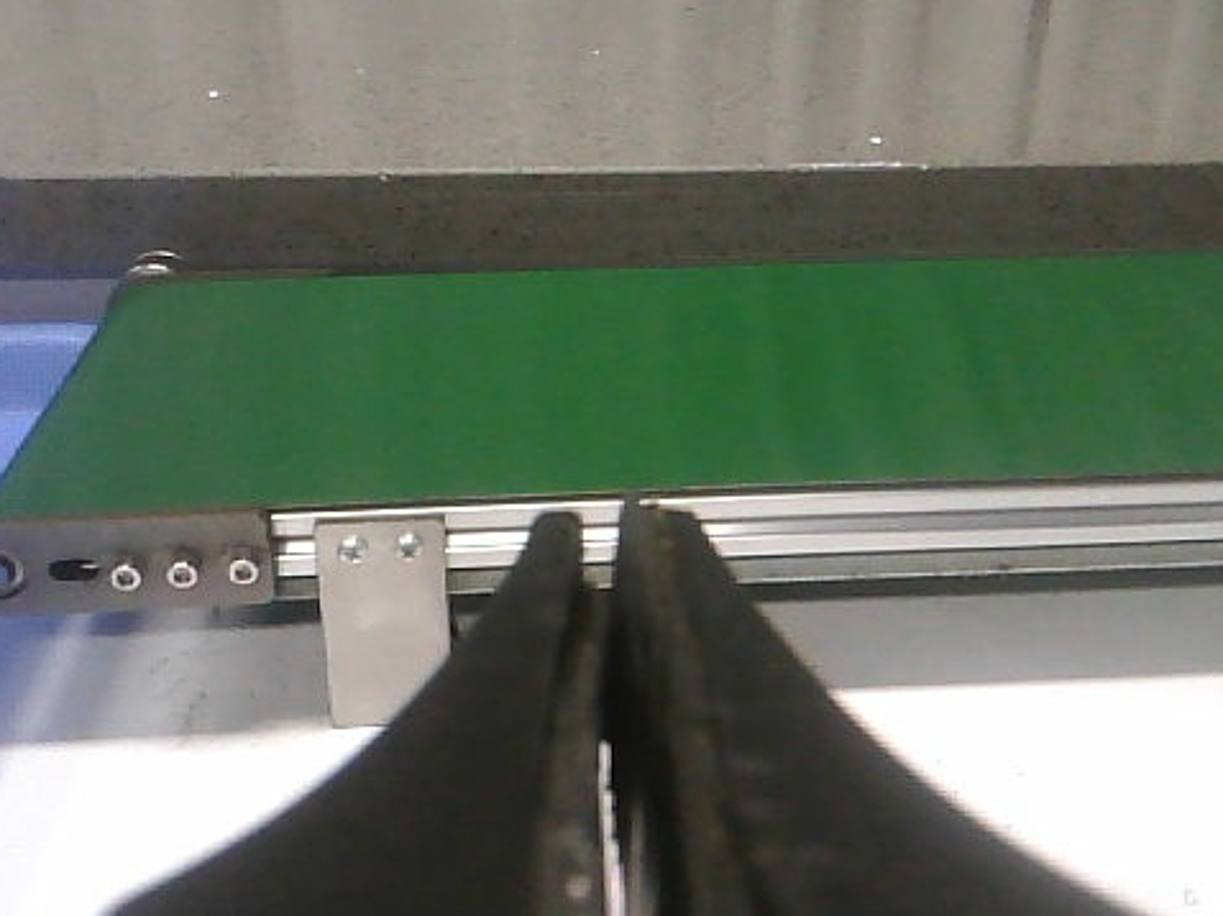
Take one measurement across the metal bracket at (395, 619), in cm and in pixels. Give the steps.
Physical size ≈ 3.3 cm
Edges: (322, 624), (447, 617)
Apparent size = sqrt((447 - 322)^2 + (624 - 617)^2) = 125 px
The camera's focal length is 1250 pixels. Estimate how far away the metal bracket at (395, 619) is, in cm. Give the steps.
Depth = focal length * physical size / apparent size = 1250 * 3.3 / 125 = 33.0 cm
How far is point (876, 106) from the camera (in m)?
0.581
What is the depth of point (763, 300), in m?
0.443
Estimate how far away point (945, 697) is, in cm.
36.8
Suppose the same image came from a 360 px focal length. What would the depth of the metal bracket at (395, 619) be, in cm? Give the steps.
Depth = focal length * physical size / apparent size = 360 * 3.3 / 125 = 9.5 cm
